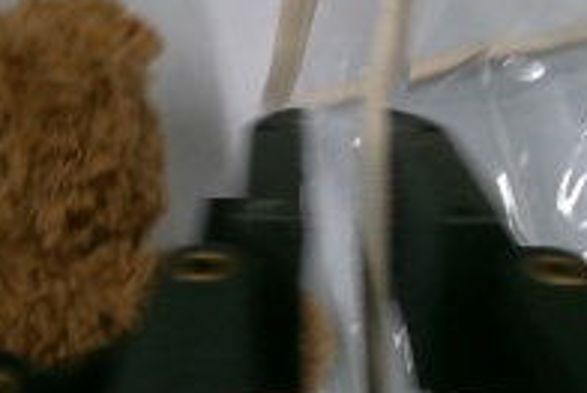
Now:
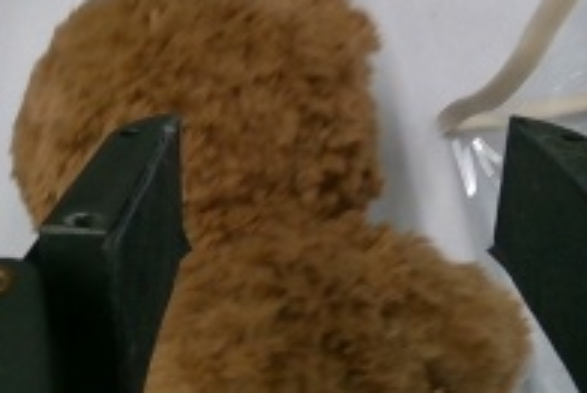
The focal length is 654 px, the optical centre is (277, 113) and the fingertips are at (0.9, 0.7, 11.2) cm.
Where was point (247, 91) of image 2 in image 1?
out of view
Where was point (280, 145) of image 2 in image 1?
[5, 193]
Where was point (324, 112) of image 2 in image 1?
[66, 145]
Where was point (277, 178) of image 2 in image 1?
[8, 227]
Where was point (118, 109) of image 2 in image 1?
out of view
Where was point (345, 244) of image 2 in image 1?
[91, 286]
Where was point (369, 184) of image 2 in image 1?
[141, 206]
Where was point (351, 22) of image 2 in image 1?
[117, 33]
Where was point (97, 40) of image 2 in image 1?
out of view
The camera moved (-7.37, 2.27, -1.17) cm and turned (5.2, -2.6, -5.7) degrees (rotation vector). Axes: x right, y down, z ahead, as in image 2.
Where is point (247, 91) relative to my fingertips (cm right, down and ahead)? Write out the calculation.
Match in image 1: out of view, so can't triangulate
Depth ≈ 20.2 cm
Right of the camera = (x - centre x) × depth / focal length = (247 - 277) × 20.2 / 654 = -0.9 cm
Down from the camera = (y - centre y) × depth / focal length = (91 - 113) × 20.2 / 654 = -0.7 cm
Offset = (right, down, depth) - fingertips = (-0.9, -0.7, 20.2) - (0.9, 0.7, 11.2) = (-1.8, -1.4, 9.0) cm
Between the fingers? no
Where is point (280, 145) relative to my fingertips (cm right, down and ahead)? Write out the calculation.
Match in image 1: (5, 193)
Lens distortion: small
Corrected for the turn = (5, 193) rotated by (-5.2, 2.6, 5.7) degrees = (26, 226)
Disparity in x = 26 - 280 = -254 px
Pixels from centre = 26 - 277 = -251 px
Depth = (focal length × move right - pixels from centre × move ahead) / disparity = (654 × (-7.37) - (-251) × (-1.17)) / (-254) = (-4819.98 - 293.67) / (-254) = -5113.65 / (-254) = 20.1 cm
Right of the camera = (x - centre x) × depth / focal length = (280 - 277) × 20.1 / 654 = 0.1 cm
Down from the camera = (y - centre y) × depth / focal length = (145 - 113) × 20.1 / 654 = 1.0 cm
Offset = (right, down, depth) - fingertips = (0.1, 1.0, 20.1) - (0.9, 0.7, 11.2) = (-0.8, 0.3, 8.9) cm
Between the fingers? no
